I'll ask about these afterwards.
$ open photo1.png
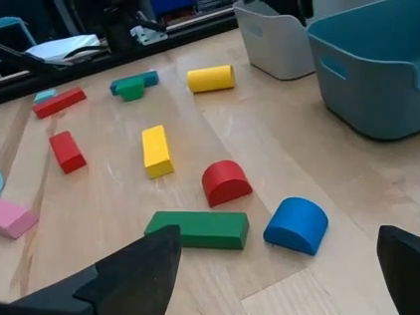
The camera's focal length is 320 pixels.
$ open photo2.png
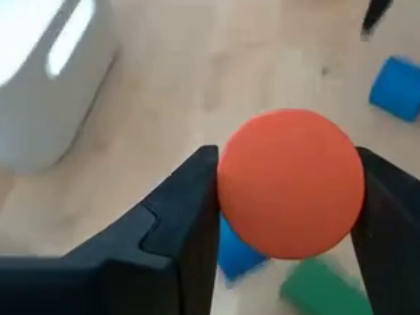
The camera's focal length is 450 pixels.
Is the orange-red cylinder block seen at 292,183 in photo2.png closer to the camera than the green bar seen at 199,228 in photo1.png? Yes
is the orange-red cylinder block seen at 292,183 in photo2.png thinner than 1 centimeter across No
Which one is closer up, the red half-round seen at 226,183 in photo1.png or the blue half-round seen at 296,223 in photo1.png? The blue half-round
